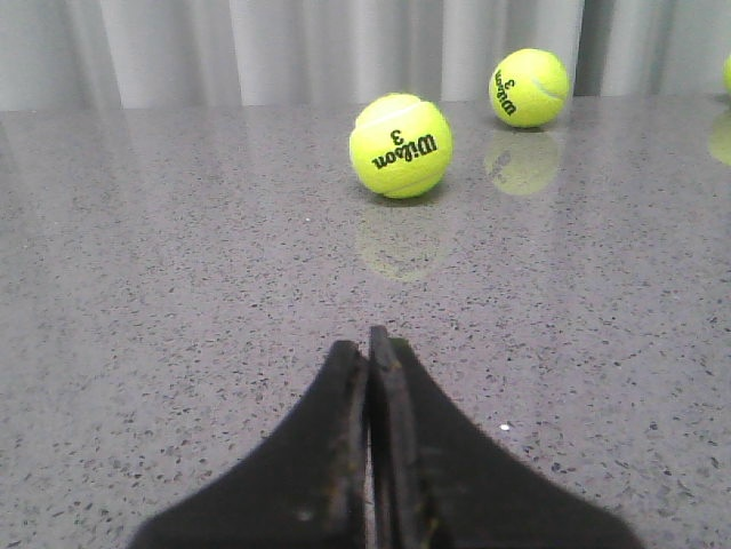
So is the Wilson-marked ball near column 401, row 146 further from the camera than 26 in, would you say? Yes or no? no
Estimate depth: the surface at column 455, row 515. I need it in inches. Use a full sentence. As far as I can tell, the surface at column 455, row 515 is 2.5 in from the camera.
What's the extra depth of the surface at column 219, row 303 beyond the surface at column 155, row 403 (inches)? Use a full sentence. The front-to-back separation from the surface at column 155, row 403 back to the surface at column 219, row 303 is 2.3 in.
